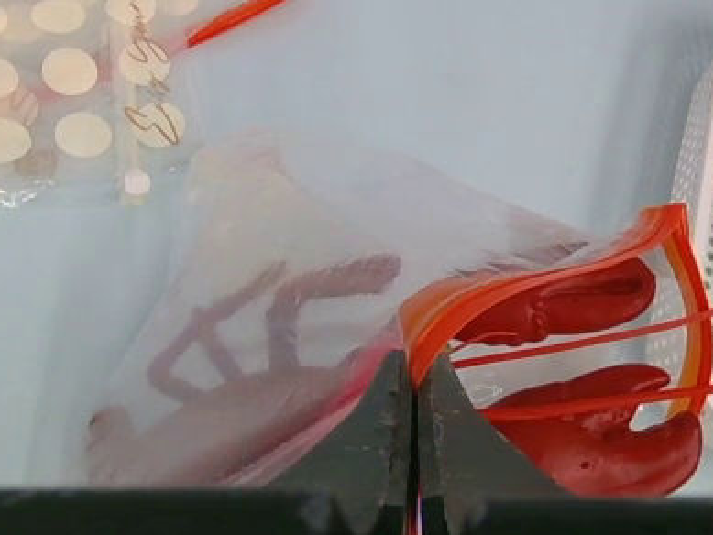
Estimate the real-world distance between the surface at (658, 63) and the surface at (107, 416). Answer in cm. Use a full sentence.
The direct distance between the surface at (658, 63) and the surface at (107, 416) works out to 46.6 centimeters.
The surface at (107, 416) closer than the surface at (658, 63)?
Yep
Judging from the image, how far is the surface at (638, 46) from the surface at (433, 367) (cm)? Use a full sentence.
Taking depth into account, the surface at (638, 46) and the surface at (433, 367) are 50.2 centimeters apart.
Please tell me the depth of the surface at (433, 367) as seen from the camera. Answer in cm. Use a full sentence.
Seen from the camera, the surface at (433, 367) lies at a depth of 13.2 centimeters.
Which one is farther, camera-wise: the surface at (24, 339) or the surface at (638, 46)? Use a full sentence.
Seen from the camera, of the surface at (24, 339) and the surface at (638, 46) the further one is the surface at (638, 46).
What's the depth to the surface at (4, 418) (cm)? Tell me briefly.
The surface at (4, 418) is at a depth of 37.9 centimeters.
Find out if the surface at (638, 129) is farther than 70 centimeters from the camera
Nope
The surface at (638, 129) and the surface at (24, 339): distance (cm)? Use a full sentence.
As the crow flies, the surface at (638, 129) to the surface at (24, 339) is 42.8 centimeters.
